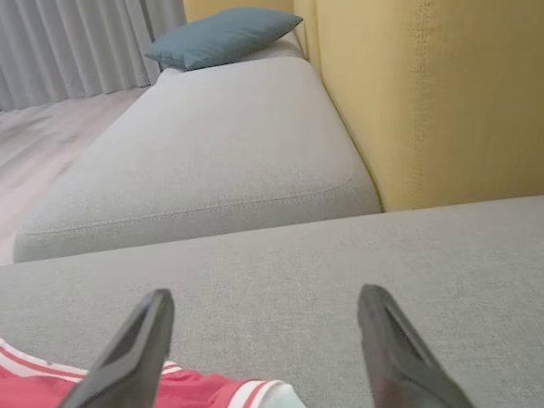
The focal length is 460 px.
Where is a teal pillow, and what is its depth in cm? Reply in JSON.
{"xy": [227, 35], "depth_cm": 160.5}
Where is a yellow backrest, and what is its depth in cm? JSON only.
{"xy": [493, 3], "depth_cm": 45.0}
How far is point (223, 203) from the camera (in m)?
0.642
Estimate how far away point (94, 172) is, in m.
0.764
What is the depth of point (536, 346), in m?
0.275
